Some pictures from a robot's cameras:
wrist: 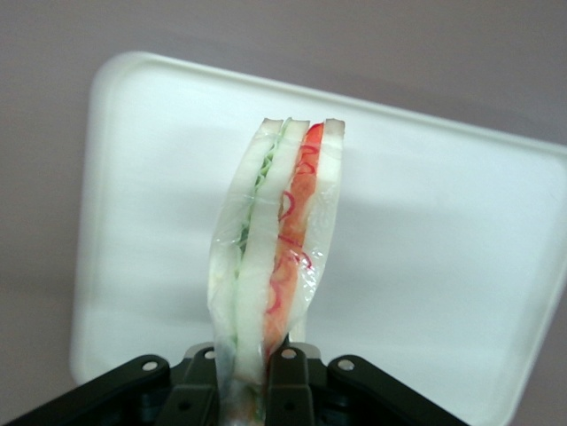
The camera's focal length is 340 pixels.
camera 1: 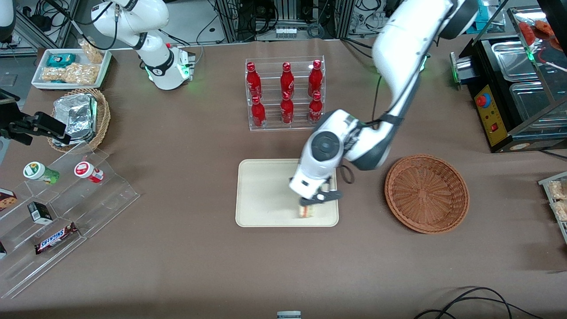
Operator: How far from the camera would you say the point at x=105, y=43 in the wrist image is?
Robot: 0.233 m.
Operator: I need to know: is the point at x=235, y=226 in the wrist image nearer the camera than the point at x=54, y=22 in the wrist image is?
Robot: yes
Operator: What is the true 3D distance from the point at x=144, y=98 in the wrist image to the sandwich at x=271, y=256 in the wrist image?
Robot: About 0.182 m.
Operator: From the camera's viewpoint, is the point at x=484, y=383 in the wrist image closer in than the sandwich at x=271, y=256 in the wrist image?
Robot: no
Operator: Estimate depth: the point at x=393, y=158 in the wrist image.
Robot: 0.263 m.
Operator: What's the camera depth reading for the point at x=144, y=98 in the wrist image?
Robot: Close to 0.241 m.
